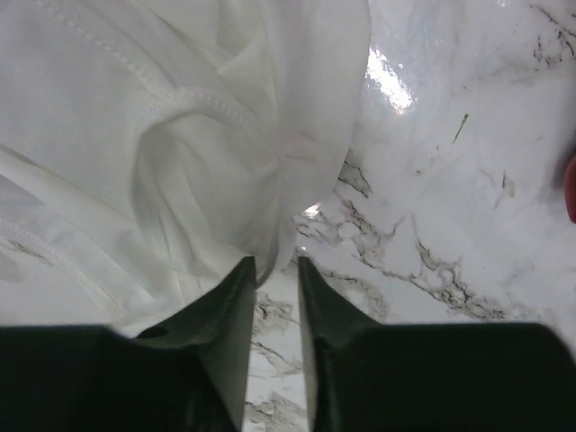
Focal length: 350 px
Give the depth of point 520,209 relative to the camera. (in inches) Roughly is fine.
The distance between the lens and point 520,209 is 7 in.

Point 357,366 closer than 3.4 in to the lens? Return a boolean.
True

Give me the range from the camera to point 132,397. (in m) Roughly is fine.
Relative to the camera, point 132,397 sits at a depth of 0.04 m.

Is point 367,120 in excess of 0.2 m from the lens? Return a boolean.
False

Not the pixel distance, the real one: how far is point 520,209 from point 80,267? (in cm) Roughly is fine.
The segment joining point 520,209 and point 80,267 has a length of 22 cm.

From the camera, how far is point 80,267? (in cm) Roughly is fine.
Point 80,267 has a depth from the camera of 18 cm.

